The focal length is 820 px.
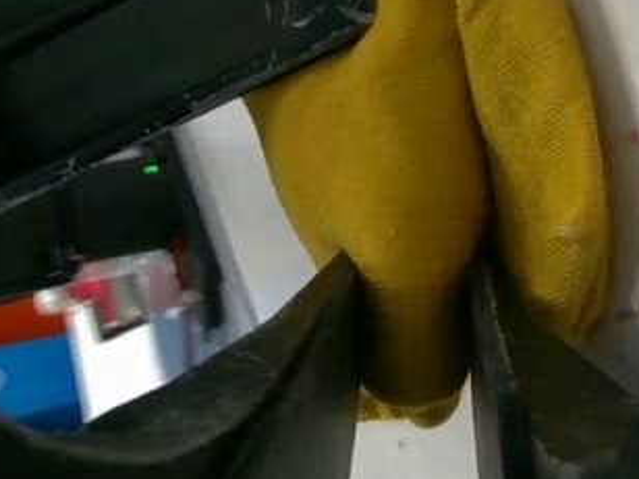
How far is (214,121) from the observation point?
409 mm

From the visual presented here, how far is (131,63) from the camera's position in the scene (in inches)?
5.62

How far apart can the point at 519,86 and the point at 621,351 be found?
43 mm

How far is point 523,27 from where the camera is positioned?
11.4cm

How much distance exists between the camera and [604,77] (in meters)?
0.11

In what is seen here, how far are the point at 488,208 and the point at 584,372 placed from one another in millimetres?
48

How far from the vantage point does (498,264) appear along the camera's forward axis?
13.2 centimetres

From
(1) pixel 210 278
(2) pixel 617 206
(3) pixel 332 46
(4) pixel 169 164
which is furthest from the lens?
(4) pixel 169 164

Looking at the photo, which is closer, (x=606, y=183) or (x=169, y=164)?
(x=606, y=183)

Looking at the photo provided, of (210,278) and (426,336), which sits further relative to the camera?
(210,278)

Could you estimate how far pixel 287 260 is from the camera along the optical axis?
1.046ft

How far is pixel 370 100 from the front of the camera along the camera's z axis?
0.13 m

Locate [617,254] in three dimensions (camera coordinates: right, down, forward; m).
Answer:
(0.044, 0.002, 0.116)

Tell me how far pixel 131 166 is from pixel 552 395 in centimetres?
46.7

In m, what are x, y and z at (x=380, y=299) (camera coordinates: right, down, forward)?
(0.010, 0.010, 0.136)

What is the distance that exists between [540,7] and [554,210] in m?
0.03

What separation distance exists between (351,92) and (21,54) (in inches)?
2.27

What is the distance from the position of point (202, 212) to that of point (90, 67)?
0.35 m

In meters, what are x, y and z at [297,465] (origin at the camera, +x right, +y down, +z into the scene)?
(-0.002, 0.025, 0.096)

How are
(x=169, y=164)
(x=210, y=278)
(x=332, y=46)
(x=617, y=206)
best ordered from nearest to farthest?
(x=617, y=206), (x=332, y=46), (x=210, y=278), (x=169, y=164)

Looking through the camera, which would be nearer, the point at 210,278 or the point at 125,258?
the point at 210,278

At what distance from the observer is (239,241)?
1.338ft

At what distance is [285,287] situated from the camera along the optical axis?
0.33 meters
